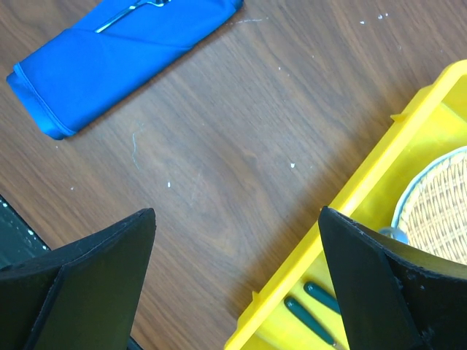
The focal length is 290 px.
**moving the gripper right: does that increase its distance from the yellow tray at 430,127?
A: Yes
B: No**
B

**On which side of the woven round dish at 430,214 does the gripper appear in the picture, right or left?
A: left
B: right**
A

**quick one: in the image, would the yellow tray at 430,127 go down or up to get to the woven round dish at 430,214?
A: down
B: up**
A

